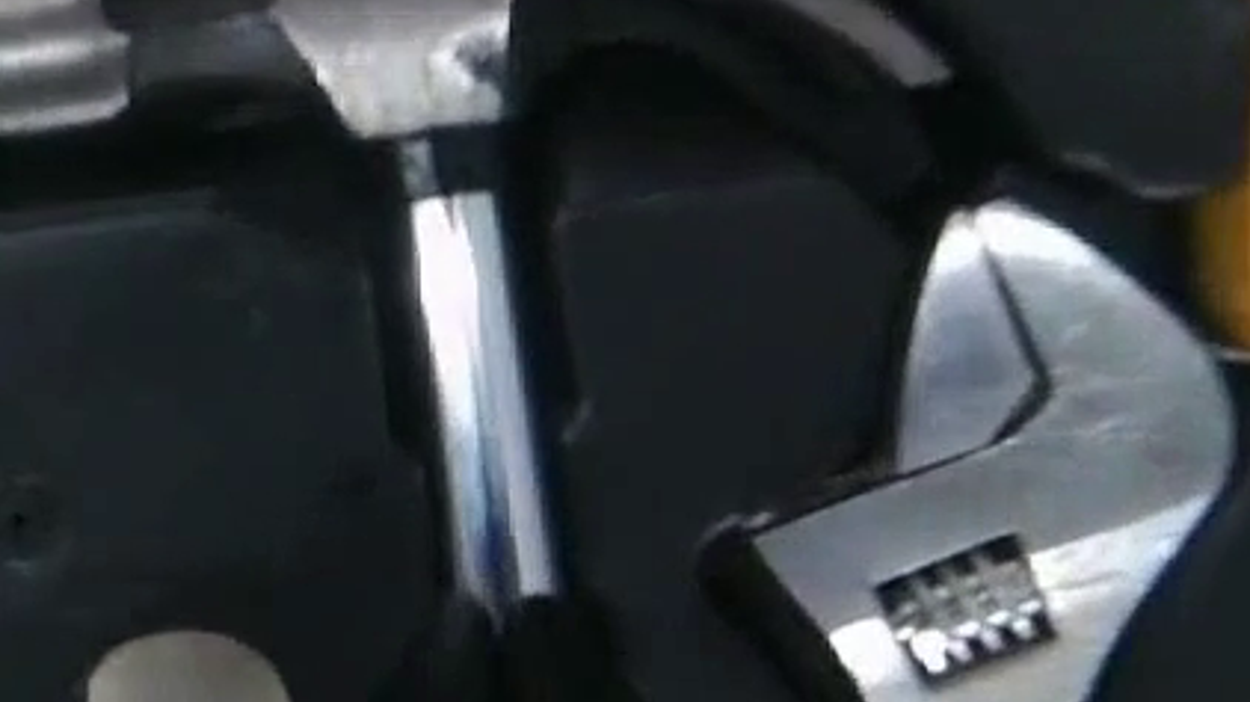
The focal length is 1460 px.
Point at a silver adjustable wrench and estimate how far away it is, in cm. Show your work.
Pixel: (978, 585)
Opposite edges: (757, 530), (1116, 642)
Span in pixels = √((1116 − 757)² + (642 − 530)²) = 376 px
Actual span ≈ 4.0 cm
Distance = focal length × actual span ÷ span in pixels = 1460 × 4.0 ÷ 376 = 15.5 cm
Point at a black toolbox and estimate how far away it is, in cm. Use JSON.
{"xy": [122, 333], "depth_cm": 14.3}
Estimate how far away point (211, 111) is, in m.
0.144
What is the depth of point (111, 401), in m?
0.144
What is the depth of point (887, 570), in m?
0.154
